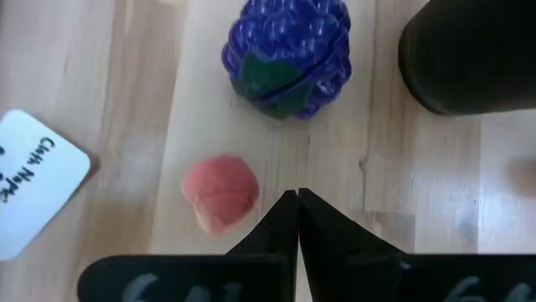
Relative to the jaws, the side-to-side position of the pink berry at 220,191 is 0.030 m to the left.
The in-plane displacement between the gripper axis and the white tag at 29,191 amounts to 0.099 m to the left and 0.009 m up.
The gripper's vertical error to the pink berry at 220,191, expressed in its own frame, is 0.006 m up.
